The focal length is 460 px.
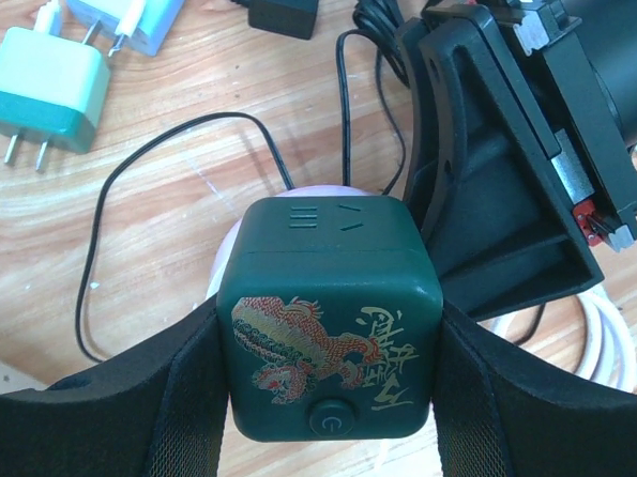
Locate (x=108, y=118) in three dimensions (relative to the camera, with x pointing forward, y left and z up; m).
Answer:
(0.234, 0.104, 0.060)

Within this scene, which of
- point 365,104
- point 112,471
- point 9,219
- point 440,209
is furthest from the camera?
point 365,104

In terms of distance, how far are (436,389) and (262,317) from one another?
5.5 centimetres

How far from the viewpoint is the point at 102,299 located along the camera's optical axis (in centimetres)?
22.1

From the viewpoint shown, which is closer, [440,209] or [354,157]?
[440,209]

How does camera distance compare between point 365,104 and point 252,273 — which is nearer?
point 252,273

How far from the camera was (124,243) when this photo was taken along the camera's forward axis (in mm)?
226

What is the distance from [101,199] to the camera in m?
0.225

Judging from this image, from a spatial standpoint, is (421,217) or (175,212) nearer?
(421,217)

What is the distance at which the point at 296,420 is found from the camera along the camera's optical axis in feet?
0.395

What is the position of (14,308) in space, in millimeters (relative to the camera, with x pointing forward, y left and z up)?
(214, 139, -32)

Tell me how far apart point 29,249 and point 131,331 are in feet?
0.198

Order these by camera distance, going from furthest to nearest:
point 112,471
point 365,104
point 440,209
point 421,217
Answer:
point 365,104 → point 421,217 → point 440,209 → point 112,471

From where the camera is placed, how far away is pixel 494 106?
131 millimetres

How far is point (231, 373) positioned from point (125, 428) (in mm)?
50

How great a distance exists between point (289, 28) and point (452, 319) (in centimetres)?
19.4

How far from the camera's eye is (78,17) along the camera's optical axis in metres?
0.228

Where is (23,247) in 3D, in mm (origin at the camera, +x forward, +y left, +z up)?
(219, 137, -4)

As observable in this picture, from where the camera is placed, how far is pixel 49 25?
0.715 ft

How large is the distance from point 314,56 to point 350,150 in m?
0.057

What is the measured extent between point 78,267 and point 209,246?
61mm

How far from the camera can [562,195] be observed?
14.2 cm

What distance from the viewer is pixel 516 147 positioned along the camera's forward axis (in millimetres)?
136
